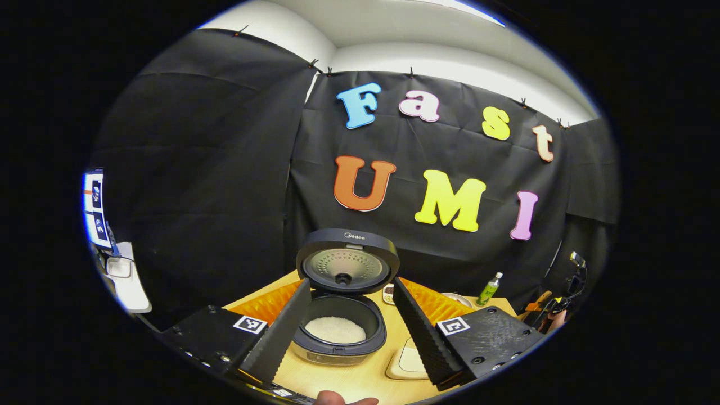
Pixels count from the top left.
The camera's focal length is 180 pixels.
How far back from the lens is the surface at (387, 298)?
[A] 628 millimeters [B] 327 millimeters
[A]
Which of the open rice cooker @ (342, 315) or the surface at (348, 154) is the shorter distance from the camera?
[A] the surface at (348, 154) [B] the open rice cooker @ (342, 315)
[B]
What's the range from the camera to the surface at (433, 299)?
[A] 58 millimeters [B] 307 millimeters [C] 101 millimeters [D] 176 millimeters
[C]
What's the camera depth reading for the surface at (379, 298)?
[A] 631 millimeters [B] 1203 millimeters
[A]
